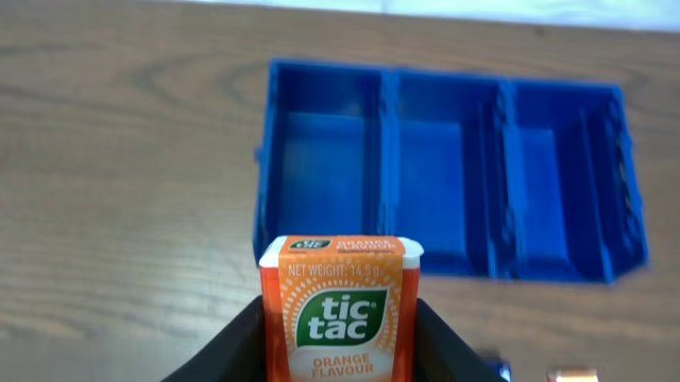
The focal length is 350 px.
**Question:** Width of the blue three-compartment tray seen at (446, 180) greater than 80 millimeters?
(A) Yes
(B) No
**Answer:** (A)

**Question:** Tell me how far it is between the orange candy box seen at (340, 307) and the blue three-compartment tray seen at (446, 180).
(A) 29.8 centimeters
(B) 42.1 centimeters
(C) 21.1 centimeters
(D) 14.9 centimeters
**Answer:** (A)

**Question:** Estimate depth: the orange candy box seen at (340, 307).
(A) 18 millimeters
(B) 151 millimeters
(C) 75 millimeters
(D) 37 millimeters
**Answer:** (C)

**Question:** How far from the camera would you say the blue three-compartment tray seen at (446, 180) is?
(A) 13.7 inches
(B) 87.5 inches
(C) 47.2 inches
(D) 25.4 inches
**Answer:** (A)

